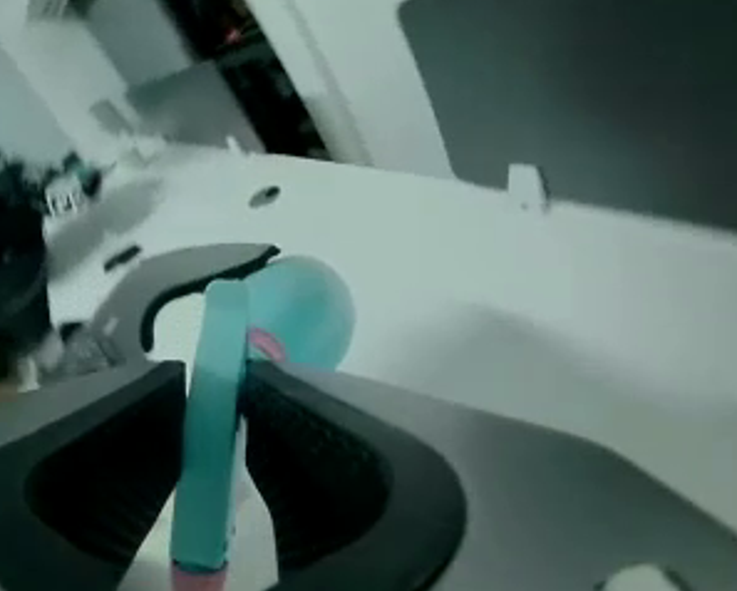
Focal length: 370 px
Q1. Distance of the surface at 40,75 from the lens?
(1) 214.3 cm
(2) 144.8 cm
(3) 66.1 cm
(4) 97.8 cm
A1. 2

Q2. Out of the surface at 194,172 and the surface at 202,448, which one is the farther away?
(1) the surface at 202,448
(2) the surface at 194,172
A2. 2

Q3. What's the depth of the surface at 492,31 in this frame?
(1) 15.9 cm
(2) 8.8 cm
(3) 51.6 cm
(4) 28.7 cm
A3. 4

